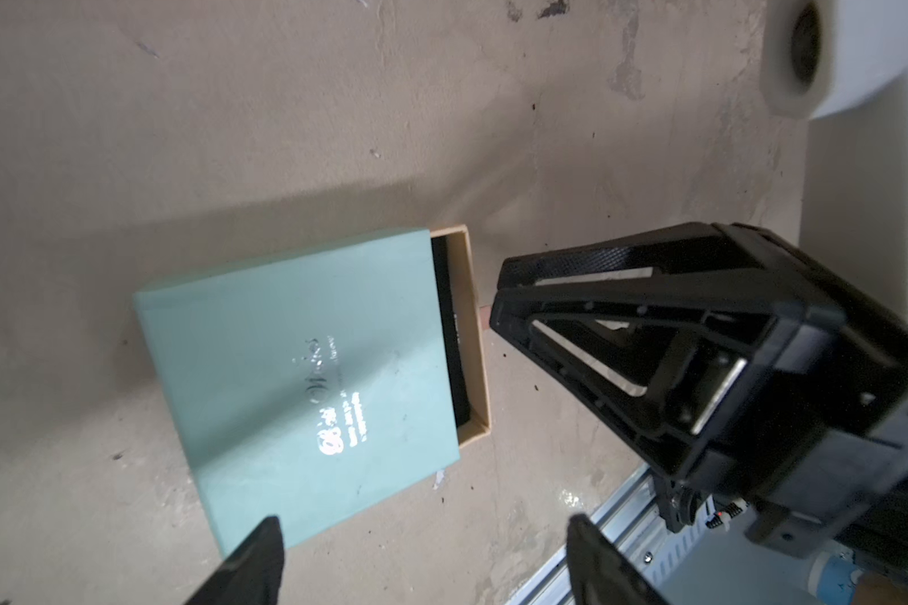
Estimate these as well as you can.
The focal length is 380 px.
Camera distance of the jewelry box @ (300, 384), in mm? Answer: 122 millimetres
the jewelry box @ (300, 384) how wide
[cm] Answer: 11.3 centimetres
